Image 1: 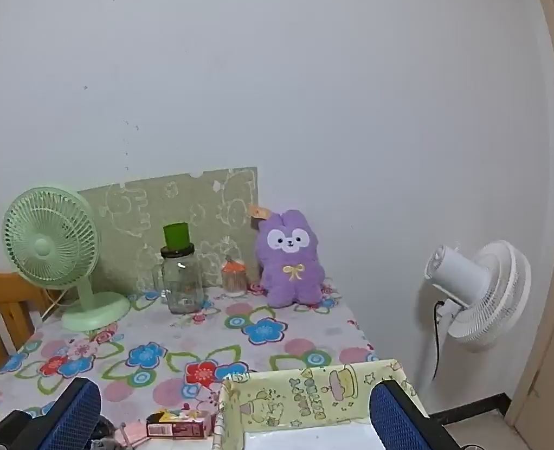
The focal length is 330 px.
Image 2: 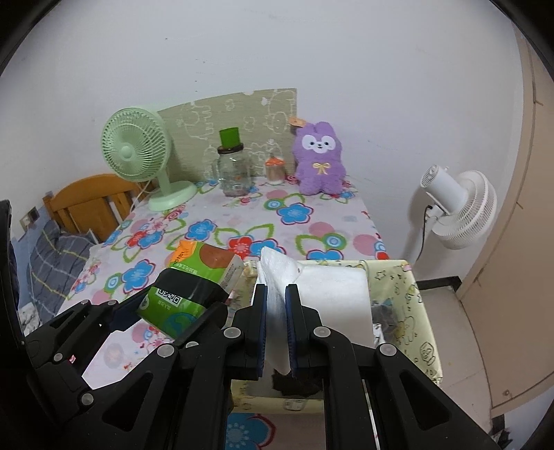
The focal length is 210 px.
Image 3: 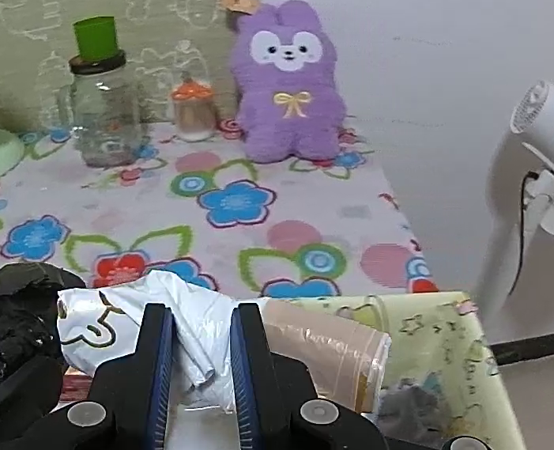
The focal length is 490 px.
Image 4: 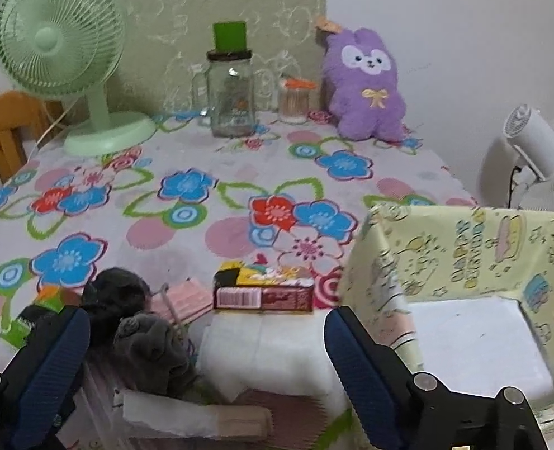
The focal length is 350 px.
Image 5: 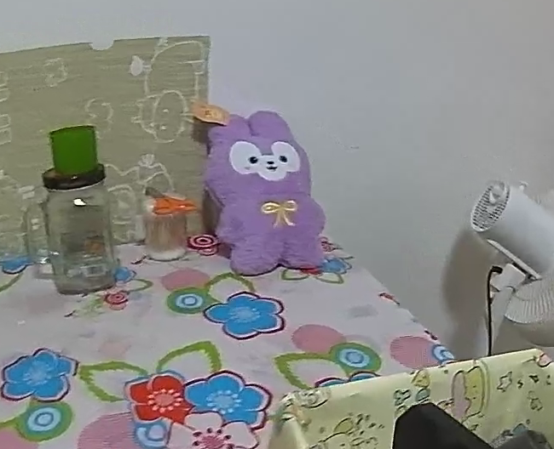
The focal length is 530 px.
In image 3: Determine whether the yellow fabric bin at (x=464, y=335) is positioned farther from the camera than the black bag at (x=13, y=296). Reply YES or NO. YES
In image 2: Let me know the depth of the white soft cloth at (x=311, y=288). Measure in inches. 5.1
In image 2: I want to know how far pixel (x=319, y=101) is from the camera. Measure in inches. 20.6
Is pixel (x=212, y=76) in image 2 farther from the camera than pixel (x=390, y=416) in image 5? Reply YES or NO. YES
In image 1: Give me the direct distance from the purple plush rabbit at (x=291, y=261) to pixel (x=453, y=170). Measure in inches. 20.9
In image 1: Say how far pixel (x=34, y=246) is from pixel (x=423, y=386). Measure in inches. 47.1
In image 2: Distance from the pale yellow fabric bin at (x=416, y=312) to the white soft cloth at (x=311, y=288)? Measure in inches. 5.3
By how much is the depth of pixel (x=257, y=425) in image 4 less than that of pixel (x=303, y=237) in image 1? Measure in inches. 21.7
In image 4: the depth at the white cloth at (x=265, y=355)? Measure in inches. 8.1
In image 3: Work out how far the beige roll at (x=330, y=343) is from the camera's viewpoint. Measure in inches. 5.0
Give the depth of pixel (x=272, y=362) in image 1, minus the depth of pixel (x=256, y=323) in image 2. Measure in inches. 16.1
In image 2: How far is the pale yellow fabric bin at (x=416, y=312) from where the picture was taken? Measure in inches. 6.8
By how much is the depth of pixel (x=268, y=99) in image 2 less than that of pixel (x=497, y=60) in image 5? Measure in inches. 11.8
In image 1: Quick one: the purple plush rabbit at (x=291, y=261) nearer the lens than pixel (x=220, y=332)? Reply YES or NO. NO
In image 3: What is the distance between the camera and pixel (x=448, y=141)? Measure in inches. 30.7
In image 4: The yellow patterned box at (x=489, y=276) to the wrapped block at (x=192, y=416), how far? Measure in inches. 9.6
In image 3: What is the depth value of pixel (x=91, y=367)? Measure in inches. 5.0
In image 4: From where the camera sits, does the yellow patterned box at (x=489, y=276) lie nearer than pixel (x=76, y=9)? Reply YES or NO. YES
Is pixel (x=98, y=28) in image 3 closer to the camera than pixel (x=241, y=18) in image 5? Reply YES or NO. YES
